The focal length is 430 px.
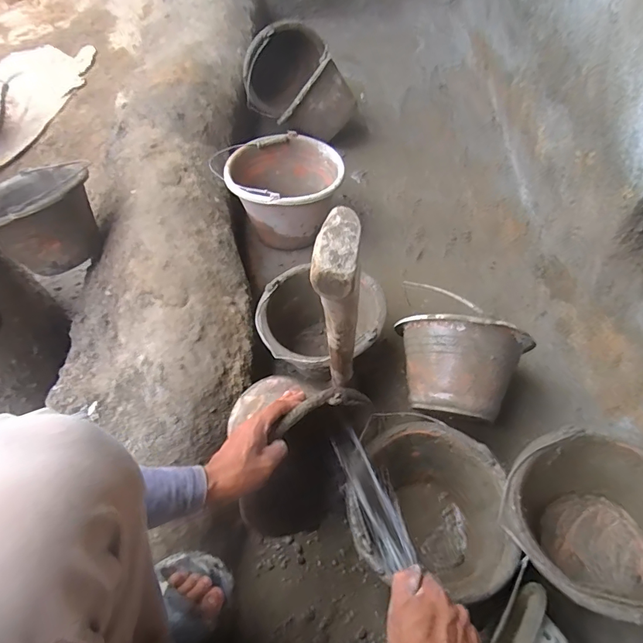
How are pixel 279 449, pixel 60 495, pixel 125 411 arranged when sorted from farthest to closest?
pixel 125 411
pixel 279 449
pixel 60 495

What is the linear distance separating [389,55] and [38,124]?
1449 mm

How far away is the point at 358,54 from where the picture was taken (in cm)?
157.9

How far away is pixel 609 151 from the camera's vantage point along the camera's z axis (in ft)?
2.886

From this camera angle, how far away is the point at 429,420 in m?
0.725

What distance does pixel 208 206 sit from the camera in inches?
38.75

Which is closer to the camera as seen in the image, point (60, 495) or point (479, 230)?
point (60, 495)

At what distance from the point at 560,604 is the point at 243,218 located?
1043 millimetres

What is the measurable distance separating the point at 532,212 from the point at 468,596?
0.921 m

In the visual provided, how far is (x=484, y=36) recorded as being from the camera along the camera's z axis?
142.5 centimetres

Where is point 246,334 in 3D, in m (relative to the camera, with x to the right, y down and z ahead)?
(-0.145, 0.025, 0.837)

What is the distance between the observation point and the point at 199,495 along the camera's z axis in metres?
0.494

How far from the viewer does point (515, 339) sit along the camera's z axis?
0.758 m

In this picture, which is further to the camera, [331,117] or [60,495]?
[331,117]

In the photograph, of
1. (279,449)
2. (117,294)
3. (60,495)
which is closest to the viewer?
(60,495)

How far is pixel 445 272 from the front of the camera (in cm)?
108.2

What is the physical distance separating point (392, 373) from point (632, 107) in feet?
2.267

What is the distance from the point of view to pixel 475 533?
725 mm

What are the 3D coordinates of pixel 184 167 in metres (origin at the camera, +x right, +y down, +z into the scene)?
(-0.322, -0.363, 1.013)

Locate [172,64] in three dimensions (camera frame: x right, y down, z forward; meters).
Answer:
(-0.414, -0.714, 1.194)

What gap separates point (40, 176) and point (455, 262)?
98.6cm

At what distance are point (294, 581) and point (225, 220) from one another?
2.516 feet

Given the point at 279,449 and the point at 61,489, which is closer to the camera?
the point at 61,489
